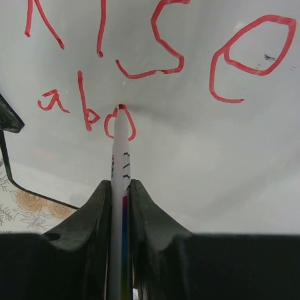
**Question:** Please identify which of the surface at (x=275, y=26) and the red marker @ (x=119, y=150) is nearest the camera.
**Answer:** The surface at (x=275, y=26).

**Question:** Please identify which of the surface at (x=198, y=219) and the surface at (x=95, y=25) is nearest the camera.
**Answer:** The surface at (x=95, y=25).

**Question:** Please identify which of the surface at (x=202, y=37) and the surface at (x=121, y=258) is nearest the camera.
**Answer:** The surface at (x=121, y=258).

